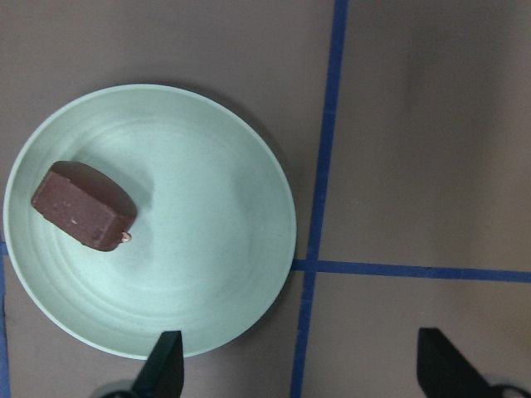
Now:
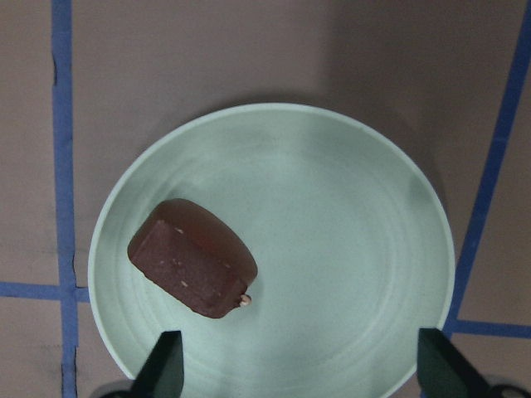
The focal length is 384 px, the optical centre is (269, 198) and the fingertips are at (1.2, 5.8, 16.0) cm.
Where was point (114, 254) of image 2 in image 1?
[27, 210]
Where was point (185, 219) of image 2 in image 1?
[73, 171]
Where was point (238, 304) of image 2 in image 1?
[121, 240]
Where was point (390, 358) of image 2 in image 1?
[260, 292]
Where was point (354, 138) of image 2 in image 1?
[207, 111]
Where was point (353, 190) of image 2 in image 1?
[218, 155]
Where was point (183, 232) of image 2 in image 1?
[70, 180]
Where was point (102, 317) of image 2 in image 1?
[17, 259]
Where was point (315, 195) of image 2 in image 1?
[188, 159]
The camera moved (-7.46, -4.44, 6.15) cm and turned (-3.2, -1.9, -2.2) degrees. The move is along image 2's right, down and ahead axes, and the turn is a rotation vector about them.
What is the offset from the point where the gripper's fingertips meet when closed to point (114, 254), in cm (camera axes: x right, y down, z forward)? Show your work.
In image 1: (27, 210)
Lens distortion: small
Corrected for the turn = (27, 210) rotated by (3.2, 1.9, 2.2) degrees = (44, 180)
Parallax in y = 180 − 254 = -74 px
Pixels from centre = 180 − 198 = -18 px
Depth = (focal length × move down − pixels from centre × move ahead) / parallax = (384 × (-4.44) − (-18) × 6.15) / (-74) = (-1704.96 − (-110.7)) / (-74) = -1594.26 / (-74) = 21.5 cm
Right of the camera = (x − centre x) × depth / focal length = (114 − 269) × 21.5 / 384 = -8.7 cm
Down from the camera = (y − centre y) × depth / focal length = (254 − 198) × 21.5 / 384 = 3.1 cm
Offset = (right, down, depth) − fingertips = (-8.7, 3.1, 21.5) − (1.2, 5.8, 16.0) = (-9.9, -2.7, 5.5) cm
Between the fingers? no
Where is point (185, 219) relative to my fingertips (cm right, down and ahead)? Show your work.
In image 1: (73, 171)
Lens distortion: small
Corrected for the turn = (73, 171) rotated by (3.2, 1.9, 2.2) degrees = (89, 143)
Parallax in x = 89 − 185 = -96 px
Pixels from centre = 89 − 269 = -180 px
Depth = (focal length × move right − pixels from centre × move ahead) / parallax = (384 × (-7.46) − (-180) × 6.15) / (-96) = (-2864.64 − (-1107)) / (-96) = -1757.64 / (-96) = 18.3 cm
Right of the camera = (x − centre x) × depth / focal length = (185 − 269) × 18.3 / 384 = -4.0 cm
Down from the camera = (y − centre y) × depth / focal length = (219 − 198) × 18.3 / 384 = 1.0 cm
Offset = (right, down, depth) − fingertips = (-4.0, 1.0, 18.3) − (1.2, 5.8, 16.0) = (-5.2, -4.8, 2.3) cm
Between the fingers? no
